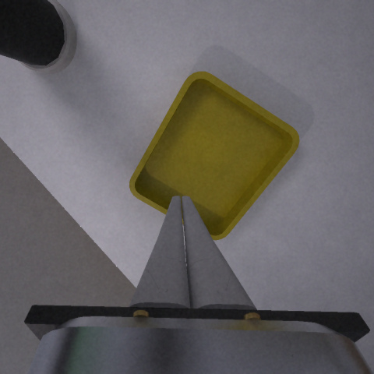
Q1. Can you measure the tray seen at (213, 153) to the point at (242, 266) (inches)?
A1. 8.2

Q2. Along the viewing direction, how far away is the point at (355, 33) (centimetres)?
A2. 28.4

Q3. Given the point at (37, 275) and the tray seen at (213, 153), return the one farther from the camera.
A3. point at (37, 275)

